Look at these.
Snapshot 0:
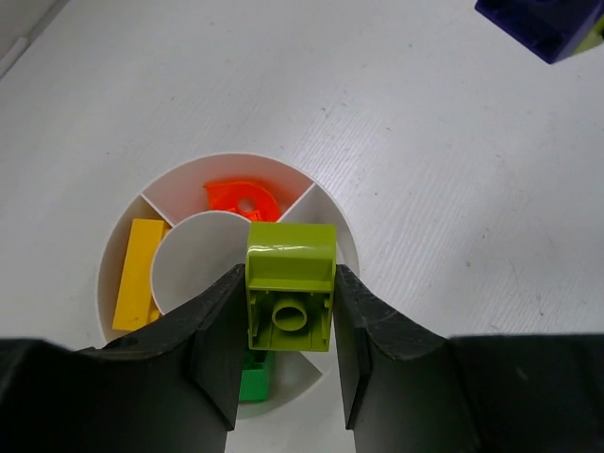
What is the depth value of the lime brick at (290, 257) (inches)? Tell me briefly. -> 5.0 inches or so.
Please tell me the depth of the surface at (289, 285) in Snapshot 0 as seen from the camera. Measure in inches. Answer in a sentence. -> I'd estimate 5.0 inches.
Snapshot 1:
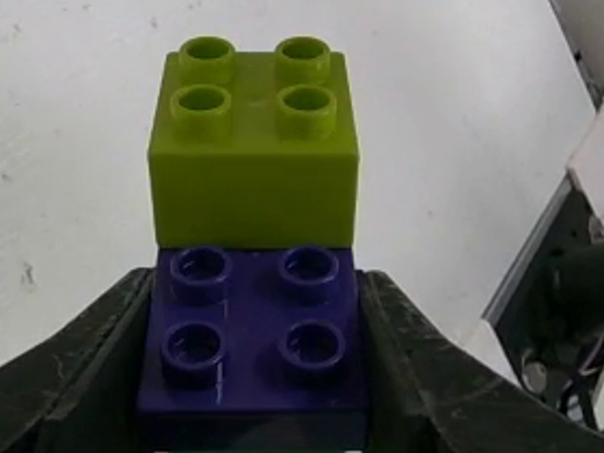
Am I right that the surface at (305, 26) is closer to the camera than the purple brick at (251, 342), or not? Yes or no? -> No
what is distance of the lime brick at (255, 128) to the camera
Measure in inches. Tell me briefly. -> Looks like 5.2 inches.
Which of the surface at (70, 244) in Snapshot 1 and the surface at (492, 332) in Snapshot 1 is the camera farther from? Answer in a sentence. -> The farther one is the surface at (492, 332) in Snapshot 1.
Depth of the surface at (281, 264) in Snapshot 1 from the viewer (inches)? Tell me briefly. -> Approximately 5.0 inches.
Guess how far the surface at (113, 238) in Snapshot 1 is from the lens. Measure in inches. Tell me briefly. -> Close to 12.6 inches.
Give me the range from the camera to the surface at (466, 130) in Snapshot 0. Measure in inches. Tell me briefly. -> Roughly 12.4 inches from the viewpoint.
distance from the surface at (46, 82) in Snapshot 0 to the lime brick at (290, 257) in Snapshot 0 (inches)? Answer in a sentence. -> It comes to 14.3 inches.
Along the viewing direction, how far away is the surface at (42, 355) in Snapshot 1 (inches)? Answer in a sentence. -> I'd estimate 4.0 inches.
